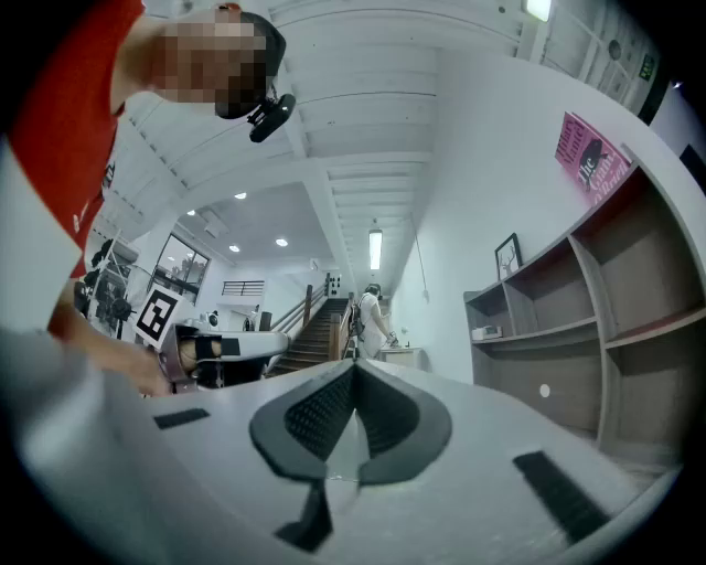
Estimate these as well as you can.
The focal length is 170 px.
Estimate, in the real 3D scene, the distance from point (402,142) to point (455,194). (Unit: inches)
Going straight from point (402,142) to point (455,194) covers 34.7 in.
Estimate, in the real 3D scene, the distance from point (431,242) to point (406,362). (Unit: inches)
Going straight from point (431,242) to point (406,362) covers 49.7 in.
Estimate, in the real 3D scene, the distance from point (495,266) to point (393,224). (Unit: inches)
Going straight from point (495,266) to point (393,224) covers 82.4 in.
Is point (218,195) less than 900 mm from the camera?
no
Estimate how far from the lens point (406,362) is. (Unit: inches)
Point (406,362) sits 59.8 in from the camera.
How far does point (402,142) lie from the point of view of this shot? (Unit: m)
In this image, the depth of point (402,142) is roughly 1.392 m.
